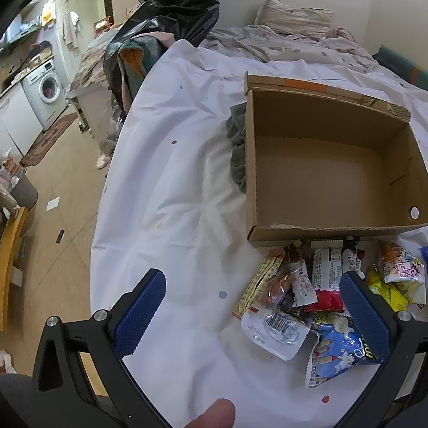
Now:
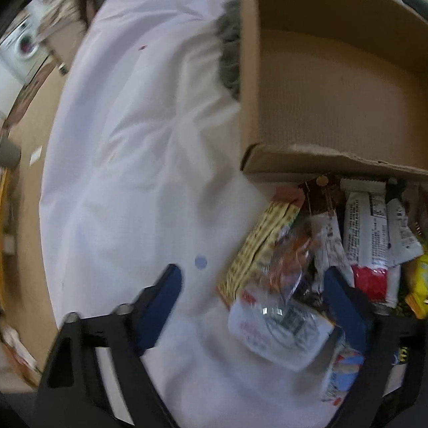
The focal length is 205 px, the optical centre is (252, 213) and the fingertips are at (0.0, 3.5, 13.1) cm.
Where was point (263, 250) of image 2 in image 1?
[261, 283]
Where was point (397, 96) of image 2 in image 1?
[358, 172]
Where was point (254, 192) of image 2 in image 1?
[256, 253]
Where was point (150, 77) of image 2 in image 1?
[183, 171]
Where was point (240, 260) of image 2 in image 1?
[248, 291]
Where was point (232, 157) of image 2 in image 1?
[242, 231]
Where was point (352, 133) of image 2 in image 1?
[321, 209]
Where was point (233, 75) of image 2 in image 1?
[241, 174]
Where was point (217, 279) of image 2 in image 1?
[233, 306]
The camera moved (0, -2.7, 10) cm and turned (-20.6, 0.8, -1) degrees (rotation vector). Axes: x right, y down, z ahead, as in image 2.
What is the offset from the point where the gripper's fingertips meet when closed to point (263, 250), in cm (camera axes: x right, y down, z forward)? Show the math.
In image 1: (261, 283)
Lens distortion: too large to triangulate
Depth ≈ 12.9 cm
Right of the camera = (x − centre x) × depth ÷ focal length = (263 − 252) × 12.9 ÷ 205 = 0.7 cm
Down from the camera = (y − centre y) × depth ÷ focal length = (250 − 213) × 12.9 ÷ 205 = 2.3 cm
Offset = (right, down, depth) − fingertips = (0.7, 2.3, 12.9) − (0.0, 3.5, 13.1) = (0.7, -1.2, -0.2) cm
Between the fingers? maybe
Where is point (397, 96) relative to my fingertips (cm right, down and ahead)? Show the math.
In image 1: (358, 172)
Lens distortion: too large to triangulate
Depth ≈ 18.2 cm
Right of the camera ≈ 18.7 cm
Down from the camera ≈ -15.0 cm
Offset = (right, down, depth) − fingertips = (18.7, -15.0, 18.2) − (0.0, 3.5, 13.1) = (18.7, -18.5, 5.1) cm
Between the fingers? no
